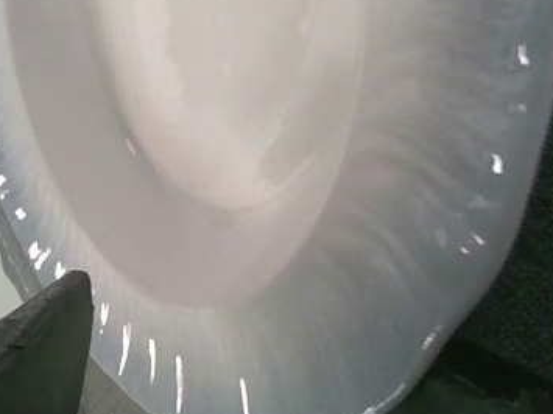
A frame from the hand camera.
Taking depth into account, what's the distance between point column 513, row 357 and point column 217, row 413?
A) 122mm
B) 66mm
B) 66mm
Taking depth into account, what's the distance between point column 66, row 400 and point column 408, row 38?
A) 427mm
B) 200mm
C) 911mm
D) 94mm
D) 94mm
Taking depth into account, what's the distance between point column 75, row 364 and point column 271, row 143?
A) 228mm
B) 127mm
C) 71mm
C) 71mm
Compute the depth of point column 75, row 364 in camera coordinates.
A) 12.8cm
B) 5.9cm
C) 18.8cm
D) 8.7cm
A) 12.8cm
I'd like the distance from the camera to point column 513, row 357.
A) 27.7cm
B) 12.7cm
B) 12.7cm
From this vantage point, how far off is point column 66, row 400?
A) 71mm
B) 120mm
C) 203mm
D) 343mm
B) 120mm
